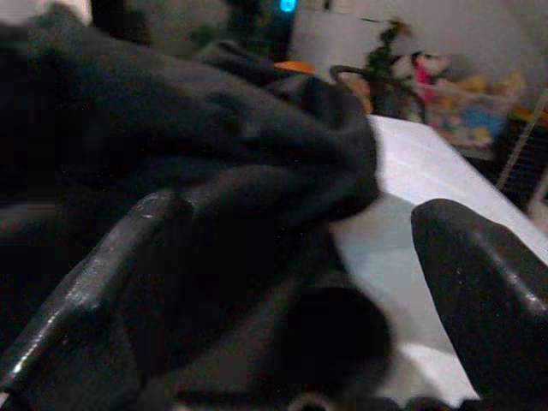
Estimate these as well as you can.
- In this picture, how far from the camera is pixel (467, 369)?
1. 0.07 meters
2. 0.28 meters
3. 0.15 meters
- 1
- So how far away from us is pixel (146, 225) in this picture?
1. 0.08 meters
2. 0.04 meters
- 1
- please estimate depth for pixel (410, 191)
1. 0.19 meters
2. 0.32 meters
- 2
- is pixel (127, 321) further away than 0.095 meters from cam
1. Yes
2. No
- 2
